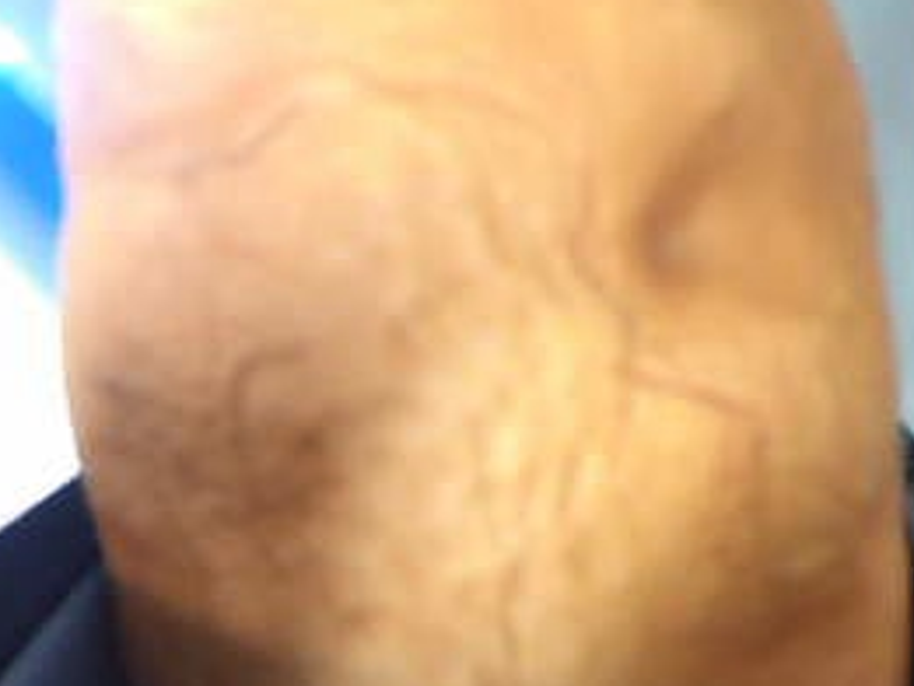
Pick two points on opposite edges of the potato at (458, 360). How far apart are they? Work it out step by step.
Real size ~ 4.8 cm
Edge pixels: (72, 377), (891, 342)
Apparent size = sqrt((891 - 72)**2 + (377 - 342)**2) = 820 px
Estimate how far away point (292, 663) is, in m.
0.086
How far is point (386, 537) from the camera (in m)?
0.083
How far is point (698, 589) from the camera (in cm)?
8.4
